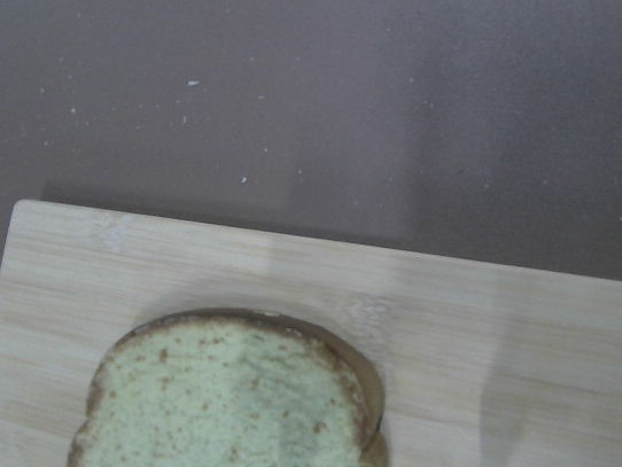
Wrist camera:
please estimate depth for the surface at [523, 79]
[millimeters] 197
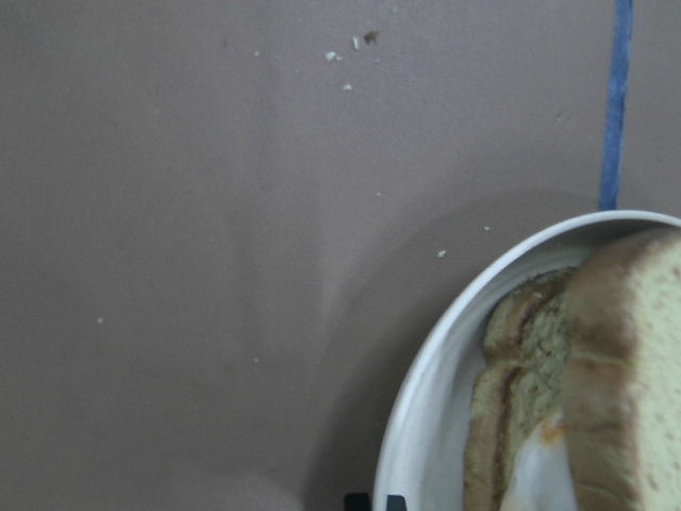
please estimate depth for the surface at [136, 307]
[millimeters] 146
